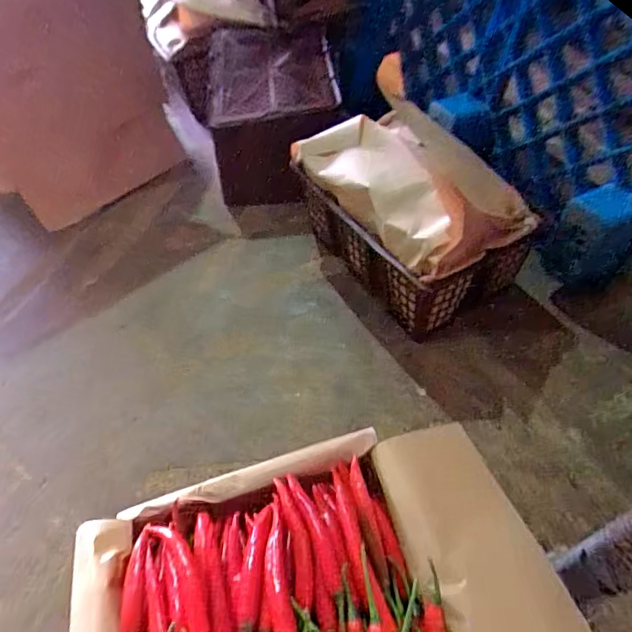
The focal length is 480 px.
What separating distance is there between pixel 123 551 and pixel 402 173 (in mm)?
698

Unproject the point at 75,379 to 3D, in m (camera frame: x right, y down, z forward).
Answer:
(-0.502, 0.133, 0.992)

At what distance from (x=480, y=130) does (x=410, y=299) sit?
489mm

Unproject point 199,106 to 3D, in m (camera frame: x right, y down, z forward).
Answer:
(-0.344, -0.621, 1.406)

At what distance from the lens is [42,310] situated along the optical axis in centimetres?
113.8

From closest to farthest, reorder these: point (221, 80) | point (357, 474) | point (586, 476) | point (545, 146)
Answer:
point (357, 474)
point (586, 476)
point (545, 146)
point (221, 80)

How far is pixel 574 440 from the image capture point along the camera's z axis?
79.6 centimetres

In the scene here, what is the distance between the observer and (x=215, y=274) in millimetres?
1123

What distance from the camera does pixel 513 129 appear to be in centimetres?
104.8

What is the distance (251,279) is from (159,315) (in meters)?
0.223

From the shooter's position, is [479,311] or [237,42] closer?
[479,311]

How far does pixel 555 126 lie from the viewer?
39.94 inches

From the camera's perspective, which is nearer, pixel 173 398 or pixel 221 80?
pixel 173 398

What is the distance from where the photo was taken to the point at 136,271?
1.192m

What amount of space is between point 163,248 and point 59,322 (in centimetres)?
30.3

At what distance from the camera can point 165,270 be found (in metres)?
1.187

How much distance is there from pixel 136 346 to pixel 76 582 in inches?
24.26

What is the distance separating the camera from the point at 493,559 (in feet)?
1.499

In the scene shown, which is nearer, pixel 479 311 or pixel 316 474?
pixel 316 474

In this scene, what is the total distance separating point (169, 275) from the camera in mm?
1154

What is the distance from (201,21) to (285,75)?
1.021ft

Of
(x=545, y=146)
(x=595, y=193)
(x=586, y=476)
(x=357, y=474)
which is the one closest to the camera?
(x=357, y=474)

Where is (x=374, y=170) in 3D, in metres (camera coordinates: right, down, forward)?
(0.105, -0.261, 0.853)
